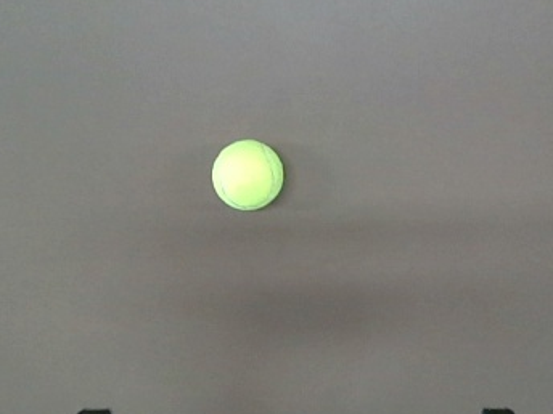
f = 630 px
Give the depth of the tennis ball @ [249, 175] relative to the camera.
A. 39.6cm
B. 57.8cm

B

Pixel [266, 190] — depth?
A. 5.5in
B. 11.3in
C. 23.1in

C

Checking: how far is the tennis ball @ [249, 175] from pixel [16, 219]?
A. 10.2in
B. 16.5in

A

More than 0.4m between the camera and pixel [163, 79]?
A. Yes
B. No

A

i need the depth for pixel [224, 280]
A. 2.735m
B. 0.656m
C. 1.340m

B

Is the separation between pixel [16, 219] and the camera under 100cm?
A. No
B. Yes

B

